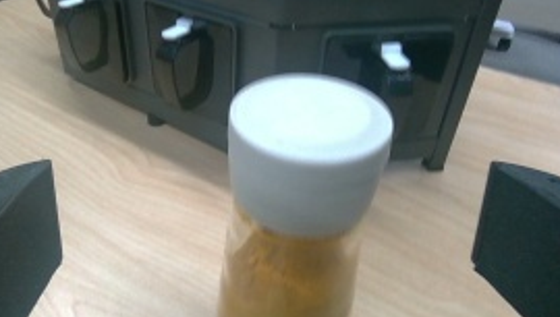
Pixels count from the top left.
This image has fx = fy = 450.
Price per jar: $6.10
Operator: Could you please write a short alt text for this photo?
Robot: A clear container of golden-brown contents with a pale lid stands in front of a dark appliance-like unit.
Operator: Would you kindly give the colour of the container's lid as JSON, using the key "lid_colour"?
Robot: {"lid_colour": "white"}
Operator: Which is the more faraway one, the spice jar at column 303, row 231 or the point at column 61, row 291?
Robot: the point at column 61, row 291
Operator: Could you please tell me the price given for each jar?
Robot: The price given is $6.10 per jar.
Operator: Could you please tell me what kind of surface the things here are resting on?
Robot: They are resting on a light surface with a wood-grain look.
Operator: I want to know how far the point at column 133, row 90 is from the camera. Use centimetres.
Robot: approx. 42.5 centimeters
Operator: Compute the depth of the point at column 252, row 52 in camera coordinates. Use centimetres.
Robot: approx. 32.6 centimeters
Operator: Need depth of the point at column 536, row 282 from the camera. Use centimetres.
Robot: approx. 8.8 centimeters
